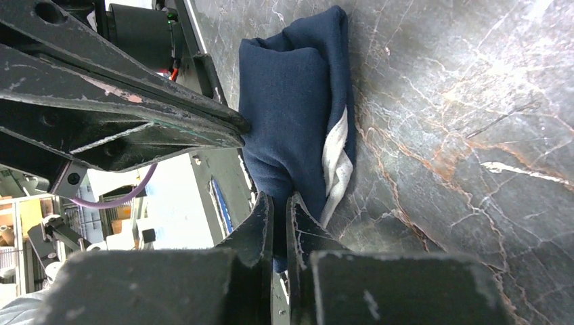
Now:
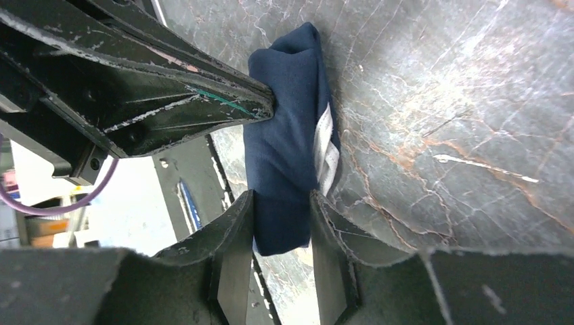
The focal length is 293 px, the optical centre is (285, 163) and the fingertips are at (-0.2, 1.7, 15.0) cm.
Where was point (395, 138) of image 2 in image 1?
[430, 139]
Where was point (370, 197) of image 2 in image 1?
[400, 210]
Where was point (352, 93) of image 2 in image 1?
[378, 82]
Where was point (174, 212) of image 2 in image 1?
[208, 210]
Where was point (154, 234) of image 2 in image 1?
[194, 228]
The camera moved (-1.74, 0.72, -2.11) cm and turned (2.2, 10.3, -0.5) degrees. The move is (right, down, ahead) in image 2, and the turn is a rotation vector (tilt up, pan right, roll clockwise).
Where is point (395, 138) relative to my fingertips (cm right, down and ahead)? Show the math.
Match in image 1: (430, 139)
Lens distortion: small
Corrected for the turn = (430, 139) rotated by (-2.2, -10.3, 0.5) degrees = (369, 153)
Disparity in x = 369 - 395 = -26 px
Pixels from centre = 369 - 285 = 84 px
Depth = (focal length * move right - pixels from centre * move ahead) / disparity = (293 * (-1.74) - 84 * (-2.11)) / (-26) = (-509.82 - (-177.24)) / (-26) = -332.58 / (-26) = 12.8 cm
Right of the camera = (x - centre x) * depth / focal length = (395 - 285) * 12.8 / 293 = 4.8 cm
Down from the camera = (y - centre y) * depth / focal length = (138 - 163) * 12.8 / 293 = -1.1 cm
Offset = (right, down, depth) - fingertips = (4.8, -1.1, 12.8) - (-0.2, 1.7, 15.0) = (5.0, -2.8, -2.2) cm
Between the fingers? no
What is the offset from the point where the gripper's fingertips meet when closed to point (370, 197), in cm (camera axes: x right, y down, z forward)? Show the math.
Match in image 1: (400, 210)
Lens distortion: small
Corrected for the turn = (400, 210) rotated by (-2.2, -10.3, 0.5) degrees = (343, 220)
Disparity in x = 343 - 370 = -27 px
Pixels from centre = 343 - 285 = 58 px
Depth = (focal length * move right - pixels from centre * move ahead) / disparity = (293 * (-1.74) - 58 * (-2.11)) / (-27) = (-509.82 - (-122.38)) / (-27) = -387.44 / (-27) = 14.3 cm
Right of the camera = (x - centre x) * depth / focal length = (370 - 285) * 14.3 / 293 = 4.1 cm
Down from the camera = (y - centre y) * depth / focal length = (197 - 163) * 14.3 / 293 = 1.7 cm
Offset = (right, down, depth) - fingertips = (4.1, 1.7, 14.3) - (-0.2, 1.7, 15.0) = (4.3, 0.0, -0.7) cm
Between the fingers? maybe
